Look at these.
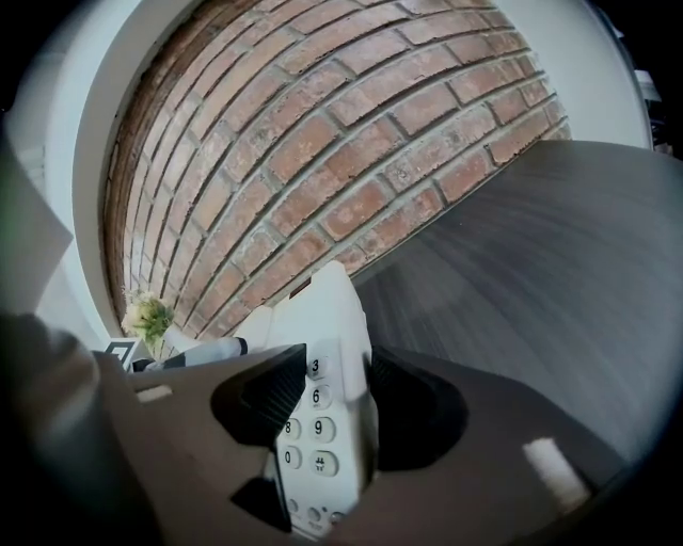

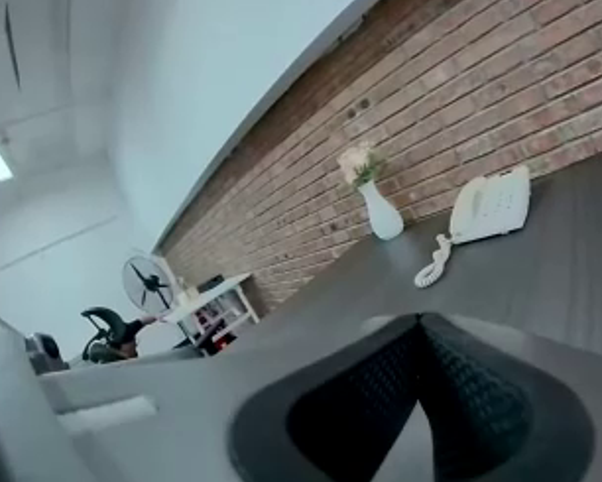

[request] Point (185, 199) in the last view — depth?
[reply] about 238.6 cm
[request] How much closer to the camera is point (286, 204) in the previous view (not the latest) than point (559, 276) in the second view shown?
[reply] 5.4 cm
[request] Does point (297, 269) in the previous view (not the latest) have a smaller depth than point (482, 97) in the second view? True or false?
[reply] true
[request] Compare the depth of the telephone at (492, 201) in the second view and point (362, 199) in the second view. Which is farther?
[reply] point (362, 199) in the second view
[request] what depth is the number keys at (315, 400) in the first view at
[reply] about 8.5 cm
